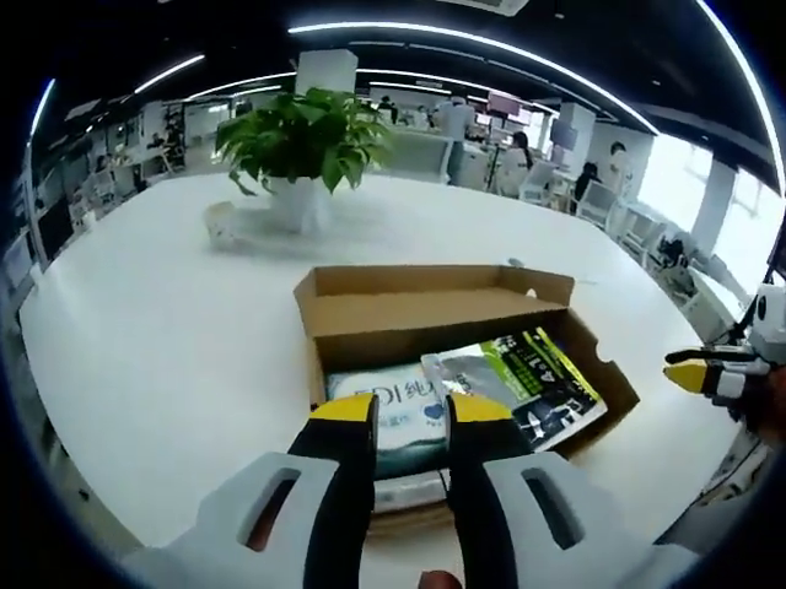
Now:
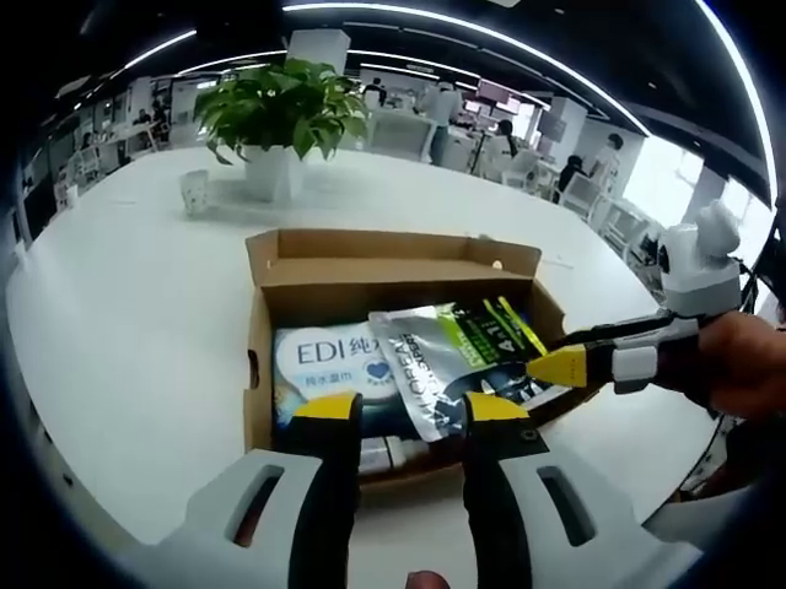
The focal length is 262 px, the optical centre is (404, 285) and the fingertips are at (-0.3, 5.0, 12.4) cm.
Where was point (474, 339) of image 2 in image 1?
[518, 373]
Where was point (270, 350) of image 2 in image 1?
[325, 397]
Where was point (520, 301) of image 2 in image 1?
[554, 329]
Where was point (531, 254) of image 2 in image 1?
[564, 283]
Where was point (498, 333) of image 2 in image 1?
[539, 364]
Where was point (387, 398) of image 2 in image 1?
[443, 437]
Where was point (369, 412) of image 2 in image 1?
[428, 450]
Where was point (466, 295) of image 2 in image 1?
[506, 328]
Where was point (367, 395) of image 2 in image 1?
[426, 434]
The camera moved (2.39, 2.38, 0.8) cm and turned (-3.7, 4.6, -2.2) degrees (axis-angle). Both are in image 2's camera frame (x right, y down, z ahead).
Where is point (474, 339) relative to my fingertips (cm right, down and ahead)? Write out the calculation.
Same point in image 1: (518, 373)
Lens distortion: too large to triangulate
Estimated depth ≈ 22.7 cm
Right of the camera ≈ 6.3 cm
Down from the camera ≈ 4.9 cm
From the fingertips = (right, down, depth) - fingertips = (6.3, 4.9, 22.7) - (-0.3, 5.0, 12.4) = (6.6, -0.1, 10.3) cm
If I closed now, would that point be between the fingertips? no
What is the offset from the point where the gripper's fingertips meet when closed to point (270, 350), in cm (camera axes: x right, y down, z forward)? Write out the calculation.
Same point in image 1: (325, 397)
Lens distortion: too large to triangulate
Estimated depth ≈ 18.1 cm
Right of the camera ≈ -10.5 cm
Down from the camera ≈ 5.1 cm
From the fingertips = (right, down, depth) - fingertips = (-10.5, 5.1, 18.1) - (-0.3, 5.0, 12.4) = (-10.2, 0.1, 5.7) cm
If I closed now, would that point be between the fingertips? no
